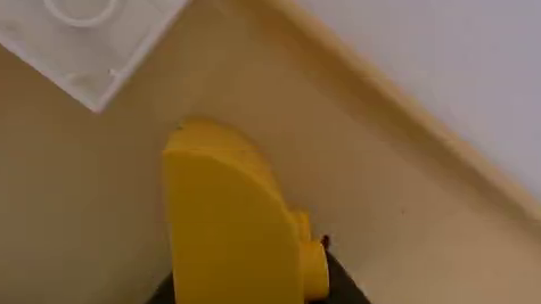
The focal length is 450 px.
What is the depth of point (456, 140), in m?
0.093
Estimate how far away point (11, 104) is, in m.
0.090
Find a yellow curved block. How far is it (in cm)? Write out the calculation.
Position in the image: (248, 264)
Edges: (173, 262), (320, 247)
Span in pixels = √((320 - 173)² + (262 - 247)²) = 148 px
Real span ≈ 2.4 cm
Depth = focal length · real span / span in pixels = 450 · 2.4 / 148 = 7.3 cm
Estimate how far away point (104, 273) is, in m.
0.096
